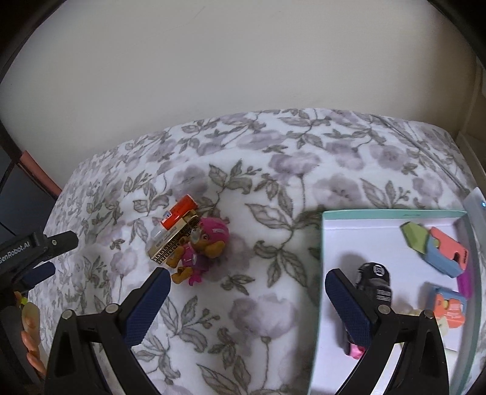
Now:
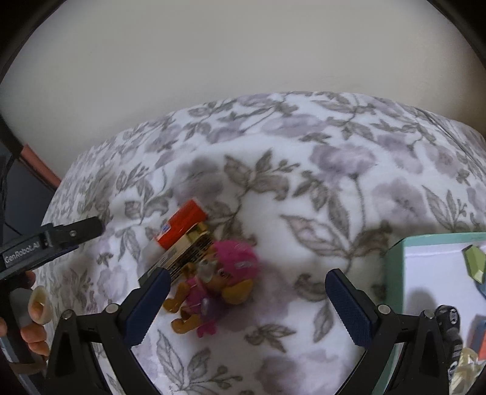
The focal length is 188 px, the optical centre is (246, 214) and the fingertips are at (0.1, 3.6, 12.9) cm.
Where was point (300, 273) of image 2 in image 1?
[257, 240]
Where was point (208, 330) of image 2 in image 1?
[196, 280]
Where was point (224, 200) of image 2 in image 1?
[208, 196]
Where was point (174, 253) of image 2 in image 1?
[174, 230]
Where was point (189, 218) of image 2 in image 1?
[184, 207]
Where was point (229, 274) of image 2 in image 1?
[209, 237]
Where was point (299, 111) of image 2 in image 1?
[266, 127]
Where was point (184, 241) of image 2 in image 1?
[181, 221]
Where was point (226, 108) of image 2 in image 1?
[212, 126]
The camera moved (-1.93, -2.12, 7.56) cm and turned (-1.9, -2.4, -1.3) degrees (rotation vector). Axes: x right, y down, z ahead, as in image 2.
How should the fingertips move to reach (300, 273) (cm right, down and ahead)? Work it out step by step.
Match in image 1: (257, 240)
Lens distortion: too large to triangulate
Depth by eye ≈ 12.7 cm
Right of the camera ≈ 3.9 cm
Down from the camera ≈ 4.3 cm
From the fingertips = (right, down, depth) - fingertips = (3.9, 4.3, 12.7) - (0.1, 3.6, 12.9) = (3.8, 0.7, -0.2) cm
Between the fingers? maybe
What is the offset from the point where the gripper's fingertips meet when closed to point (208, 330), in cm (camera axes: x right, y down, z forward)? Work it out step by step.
Match in image 1: (196, 280)
Lens distortion: too large to triangulate
Depth by eye ≈ 11.2 cm
Right of the camera ≈ -2.7 cm
Down from the camera ≈ 8.2 cm
From the fingertips = (right, down, depth) - fingertips = (-2.7, 8.2, 11.2) - (0.1, 3.6, 12.9) = (-2.8, 4.6, -1.7) cm
Between the fingers? no
